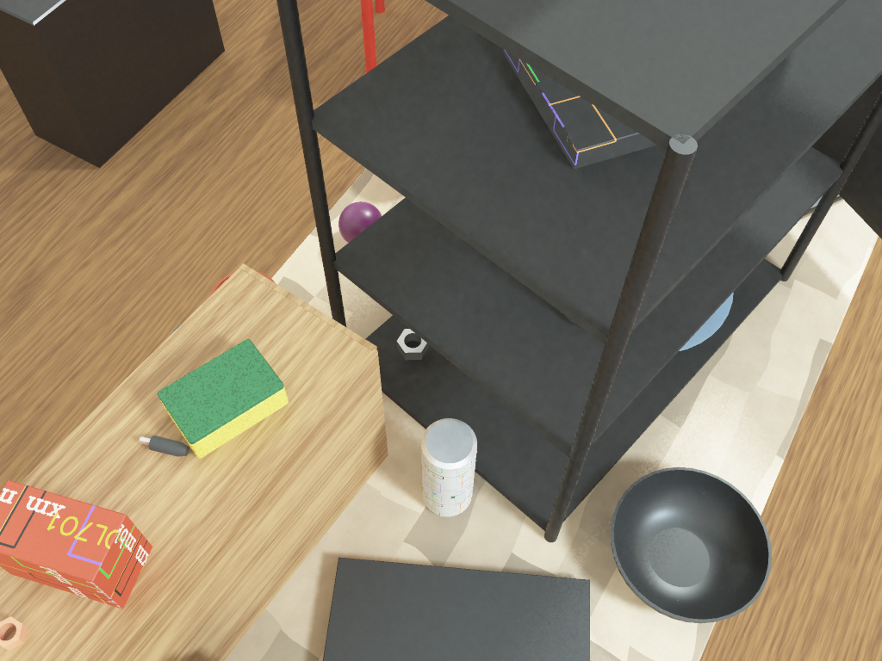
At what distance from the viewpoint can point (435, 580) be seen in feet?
2.91

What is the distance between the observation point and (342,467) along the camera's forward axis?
0.87m

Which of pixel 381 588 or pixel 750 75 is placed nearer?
pixel 750 75

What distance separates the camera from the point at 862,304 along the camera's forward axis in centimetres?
202.8

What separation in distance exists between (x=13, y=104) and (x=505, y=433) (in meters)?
1.94

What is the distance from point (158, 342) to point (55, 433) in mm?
281

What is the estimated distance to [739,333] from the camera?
3.507 feet

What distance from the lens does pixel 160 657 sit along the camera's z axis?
2.384ft

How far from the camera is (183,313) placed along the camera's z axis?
6.558 ft

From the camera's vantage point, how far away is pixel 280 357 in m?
0.79

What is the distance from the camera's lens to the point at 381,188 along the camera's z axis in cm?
118.5

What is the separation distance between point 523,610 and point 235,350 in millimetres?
380

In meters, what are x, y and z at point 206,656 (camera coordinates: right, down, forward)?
(-0.215, 0.298, 0.817)

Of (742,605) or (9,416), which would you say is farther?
(9,416)

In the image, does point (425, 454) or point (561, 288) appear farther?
point (425, 454)

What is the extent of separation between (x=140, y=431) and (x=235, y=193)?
4.987 ft

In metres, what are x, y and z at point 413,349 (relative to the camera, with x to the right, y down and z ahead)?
(-0.032, 0.021, 1.022)
